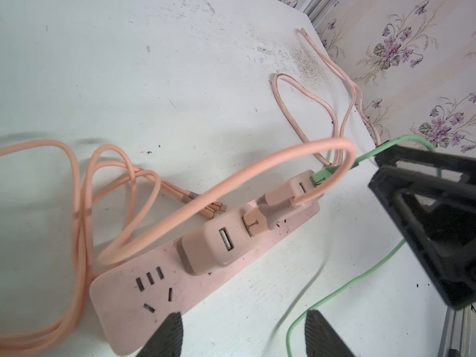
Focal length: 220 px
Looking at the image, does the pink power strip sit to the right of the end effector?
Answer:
Nope
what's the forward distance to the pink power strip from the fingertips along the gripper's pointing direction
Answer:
Approximately 0.037 m
